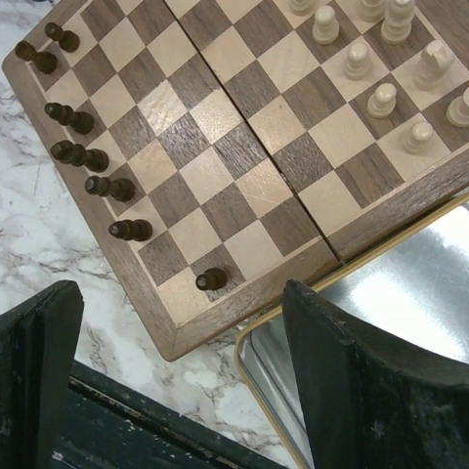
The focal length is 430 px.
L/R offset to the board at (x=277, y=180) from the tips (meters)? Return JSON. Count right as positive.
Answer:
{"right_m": 0.060}
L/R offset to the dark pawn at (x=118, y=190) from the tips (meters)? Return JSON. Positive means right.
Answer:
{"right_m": -0.049}
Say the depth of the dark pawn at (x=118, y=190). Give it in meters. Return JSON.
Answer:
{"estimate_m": 0.302}
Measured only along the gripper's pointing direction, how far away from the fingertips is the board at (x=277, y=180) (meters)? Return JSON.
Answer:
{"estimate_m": 0.129}
